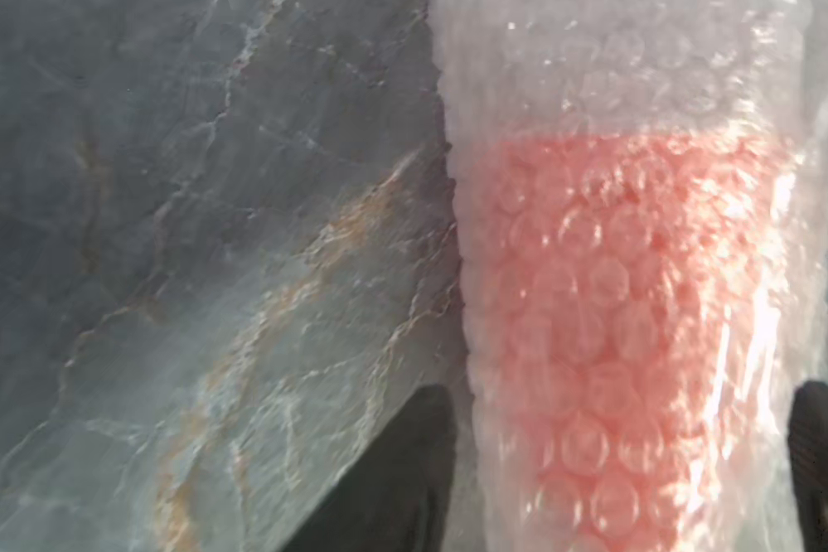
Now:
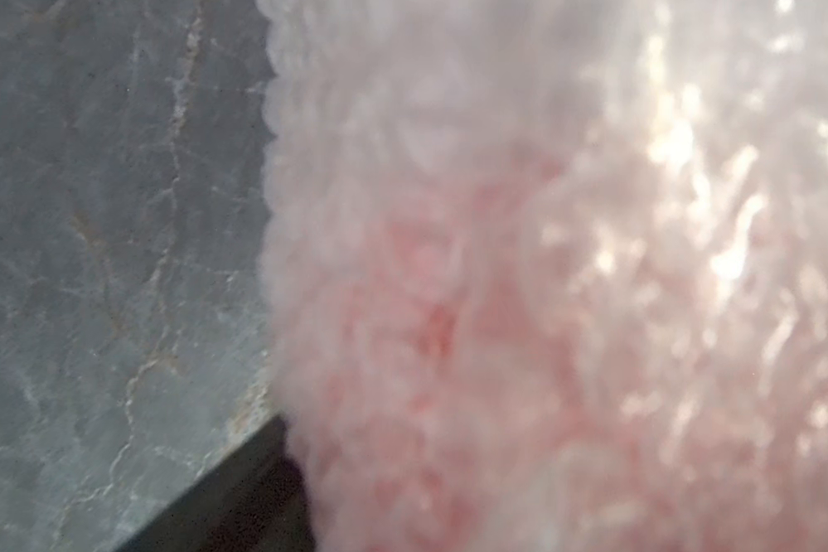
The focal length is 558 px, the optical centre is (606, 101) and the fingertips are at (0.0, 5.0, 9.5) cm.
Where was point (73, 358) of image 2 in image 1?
[5, 308]
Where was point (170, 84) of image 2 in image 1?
[243, 31]
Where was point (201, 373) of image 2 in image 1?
[185, 320]
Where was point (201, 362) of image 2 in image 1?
[189, 307]
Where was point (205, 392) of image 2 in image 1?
[182, 343]
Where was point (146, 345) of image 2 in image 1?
[122, 288]
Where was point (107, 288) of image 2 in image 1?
[93, 220]
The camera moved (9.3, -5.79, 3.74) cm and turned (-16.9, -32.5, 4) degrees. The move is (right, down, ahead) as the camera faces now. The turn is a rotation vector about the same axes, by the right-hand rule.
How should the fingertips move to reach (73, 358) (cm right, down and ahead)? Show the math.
Match in image 1: (5, 308)
Lens distortion: small
Without the rotation = (5, 308) rotated by (16.9, 32.5, -4) degrees = (480, 117)
Shift in x = 480 - 73 = 407 px
Pixels from centre = 480 - 606 = -126 px
Depth = (focal length · move right - pixels from centre · move ahead) / shift = (558 · 9.3 - (-126) · 3.74) / 407 = (5189.4 - (-471.24)) / 407 = 5660.64 / 407 = 13.9 cm
Right of the camera ≈ -13.3 cm
Down from the camera ≈ 6.0 cm
Offset = (right, down, depth) - fingertips = (-13.3, 6.0, 13.9) - (0.0, 5.0, 9.5) = (-13.3, 1.0, 4.4) cm
Is that point where the fingertips would close? no
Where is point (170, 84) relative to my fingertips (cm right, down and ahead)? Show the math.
Match in image 1: (243, 31)
Lens distortion: small
Without the rotation = (243, 31) rotated by (16.9, 32.5, -4) degrees = (582, -110)
Shift in x = 582 - 170 = 412 px
Pixels from centre = 582 - 606 = -24 px
Depth = (focal length · move right - pixels from centre · move ahead) / shift = (558 · 9.3 - (-24) · 3.74) / 412 = (5189.4 - (-89.76)) / 412 = 5279.16 / 412 = 12.8 cm
Right of the camera = (x - centre x) · depth / focal length = (170 - 606) · 12.8 / 558 = -10.0 cm
Down from the camera = (y - centre y) · depth / focal length = (84 - 101) · 12.8 / 558 = -0.4 cm
Offset = (right, down, depth) - fingertips = (-10.0, -0.4, 12.8) - (0.0, 5.0, 9.5) = (-10.0, -5.4, 3.3) cm
Is that point where the fingertips would close? no
